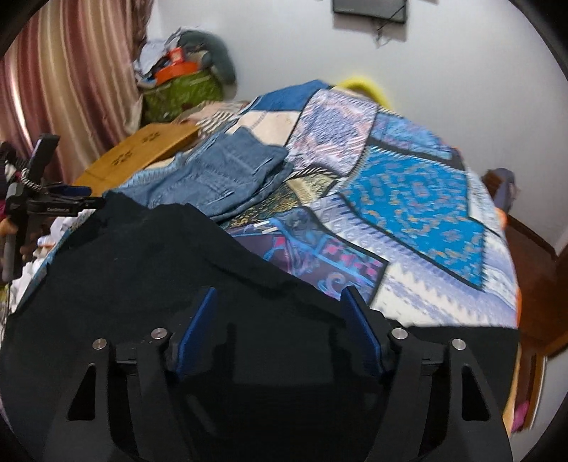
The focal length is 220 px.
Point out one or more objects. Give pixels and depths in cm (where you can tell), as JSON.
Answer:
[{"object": "patchwork bedspread", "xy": [419, 199], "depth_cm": 27.8}, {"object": "tripod clamp", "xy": [43, 203]}]

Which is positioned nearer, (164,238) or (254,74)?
(164,238)

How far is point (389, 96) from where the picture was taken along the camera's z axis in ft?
3.119

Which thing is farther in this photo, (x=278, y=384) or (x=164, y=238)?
(x=164, y=238)

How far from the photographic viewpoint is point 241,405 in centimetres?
10.2

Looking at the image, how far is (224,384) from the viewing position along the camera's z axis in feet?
0.371

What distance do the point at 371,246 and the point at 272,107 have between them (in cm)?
47.5

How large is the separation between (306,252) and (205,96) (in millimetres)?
1549

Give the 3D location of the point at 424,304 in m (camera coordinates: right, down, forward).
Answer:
(0.148, 0.069, 0.177)

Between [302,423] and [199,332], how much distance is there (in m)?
0.087

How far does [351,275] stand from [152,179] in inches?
16.37

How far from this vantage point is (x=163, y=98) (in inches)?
43.78

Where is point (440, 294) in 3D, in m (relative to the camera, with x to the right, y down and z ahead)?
(0.177, 0.063, 0.184)

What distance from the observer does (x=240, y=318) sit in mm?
153

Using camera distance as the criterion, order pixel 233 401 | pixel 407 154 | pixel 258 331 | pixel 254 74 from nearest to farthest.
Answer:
pixel 233 401 → pixel 258 331 → pixel 407 154 → pixel 254 74

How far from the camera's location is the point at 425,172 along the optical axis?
0.320m

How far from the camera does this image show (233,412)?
97 millimetres

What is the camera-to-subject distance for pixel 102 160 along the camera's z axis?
575mm
